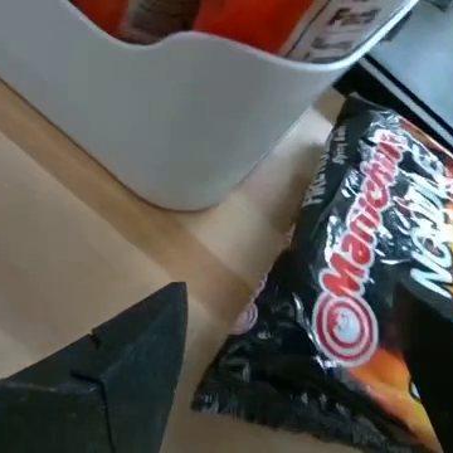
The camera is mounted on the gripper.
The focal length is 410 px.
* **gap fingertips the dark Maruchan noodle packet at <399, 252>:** 5.2 cm.
